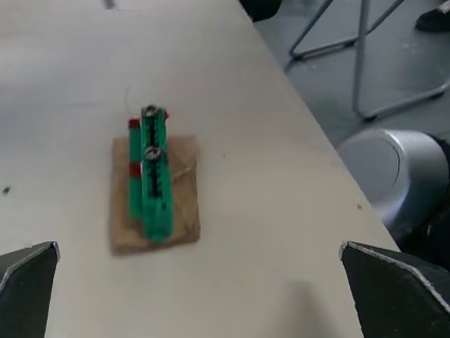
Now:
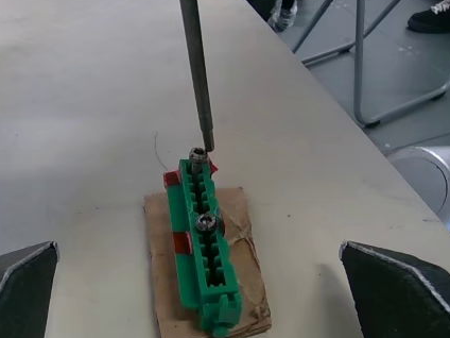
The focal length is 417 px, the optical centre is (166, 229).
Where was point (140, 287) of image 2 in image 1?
[101, 205]
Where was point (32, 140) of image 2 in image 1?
[25, 90]
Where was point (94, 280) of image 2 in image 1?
[66, 197]
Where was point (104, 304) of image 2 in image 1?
[71, 215]
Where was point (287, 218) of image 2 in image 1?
[226, 162]
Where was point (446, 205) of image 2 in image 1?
[398, 183]
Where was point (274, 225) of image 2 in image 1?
[215, 167]
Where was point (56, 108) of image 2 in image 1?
[48, 65]
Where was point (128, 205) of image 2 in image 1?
[100, 145]
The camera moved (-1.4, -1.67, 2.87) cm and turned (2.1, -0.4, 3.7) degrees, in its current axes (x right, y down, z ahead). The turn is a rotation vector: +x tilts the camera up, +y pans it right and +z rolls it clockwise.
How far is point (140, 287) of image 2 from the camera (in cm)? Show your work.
Match in image 1: (101, 205)
Lens distortion: small
Corrected for the turn = (101, 205) rotated by (-2.1, 0.4, -3.7) degrees = (103, 224)
Disparity in y = 224 - 287 = -63 px
Pixels from centre = 224 - 229 = -5 px
Depth = (focal length * move down - pixels from centre * move ahead) / disparity = (417 * (-1.67) - (-5) * 2.87) / (-63) = (-696.39 - (-14.35)) / (-63) = -682.04 / (-63) = 10.8 cm
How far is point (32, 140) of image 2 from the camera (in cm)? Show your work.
Match in image 1: (25, 90)
Lens distortion: small
Corrected for the turn = (25, 90) rotated by (-2.1, 0.4, -3.7) degrees = (22, 116)
Disparity in y = 116 - 140 = -24 px
Pixels from centre = 116 - 229 = -113 px
Depth = (focal length * move down - pixels from centre * move ahead) / disparity = (417 * (-1.67) - (-113) * 2.87) / (-24) = (-696.39 - (-324.31)) / (-24) = -372.08 / (-24) = 15.5 cm
